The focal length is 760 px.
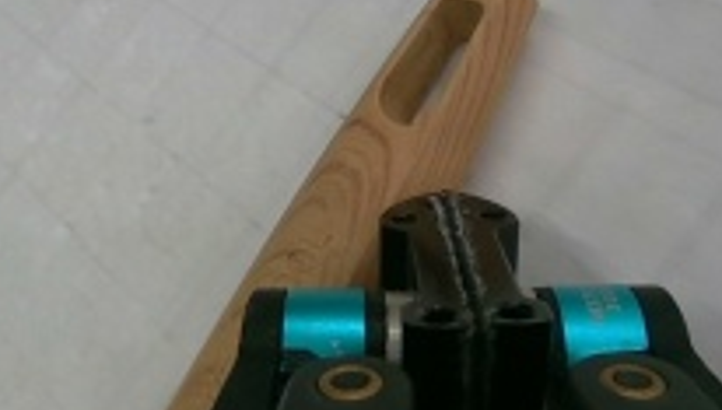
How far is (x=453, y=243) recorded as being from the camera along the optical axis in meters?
0.086

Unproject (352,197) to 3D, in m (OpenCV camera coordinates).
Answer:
(-0.001, -0.001, 0.096)

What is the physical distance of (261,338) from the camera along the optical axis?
7.9 centimetres

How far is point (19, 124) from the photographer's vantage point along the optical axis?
0.167 meters

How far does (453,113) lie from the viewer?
0.107 metres

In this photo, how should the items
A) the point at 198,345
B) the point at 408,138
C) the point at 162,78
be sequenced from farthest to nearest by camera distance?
the point at 162,78 > the point at 198,345 > the point at 408,138

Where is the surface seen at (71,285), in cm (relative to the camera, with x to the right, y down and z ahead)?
(-5.4, 1.5, 14.3)

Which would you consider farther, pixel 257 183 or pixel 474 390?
pixel 257 183

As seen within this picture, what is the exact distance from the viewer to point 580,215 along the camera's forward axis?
0.357 ft

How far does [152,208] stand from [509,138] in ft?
0.221

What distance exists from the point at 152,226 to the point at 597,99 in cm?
8.1

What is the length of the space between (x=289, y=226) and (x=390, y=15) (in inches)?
2.10

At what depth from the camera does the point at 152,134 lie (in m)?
0.149

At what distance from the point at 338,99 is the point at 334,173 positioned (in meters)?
0.038

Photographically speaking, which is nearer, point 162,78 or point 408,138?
point 408,138

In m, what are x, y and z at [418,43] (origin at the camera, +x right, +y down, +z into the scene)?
(0.008, -0.022, 0.107)

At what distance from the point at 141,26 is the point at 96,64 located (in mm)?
13

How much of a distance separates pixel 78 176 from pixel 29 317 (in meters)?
0.029

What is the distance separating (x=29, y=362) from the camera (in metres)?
0.140

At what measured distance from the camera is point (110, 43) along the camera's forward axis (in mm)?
164

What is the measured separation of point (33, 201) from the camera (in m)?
0.156

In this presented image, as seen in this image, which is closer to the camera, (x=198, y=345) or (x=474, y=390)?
(x=474, y=390)

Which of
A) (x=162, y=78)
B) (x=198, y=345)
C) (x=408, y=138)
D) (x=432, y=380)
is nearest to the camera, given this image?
(x=432, y=380)
